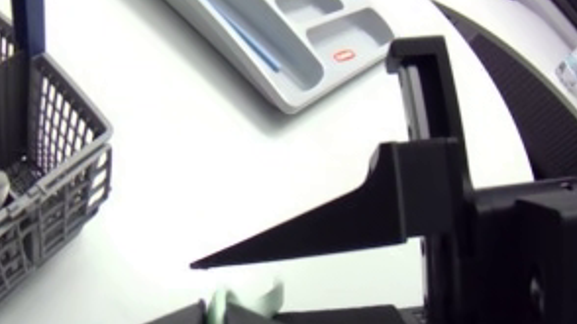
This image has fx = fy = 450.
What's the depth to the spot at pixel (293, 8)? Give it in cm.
approximately 53 cm
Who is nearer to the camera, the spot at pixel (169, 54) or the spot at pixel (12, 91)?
the spot at pixel (12, 91)
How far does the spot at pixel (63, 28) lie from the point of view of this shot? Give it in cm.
approximately 37 cm
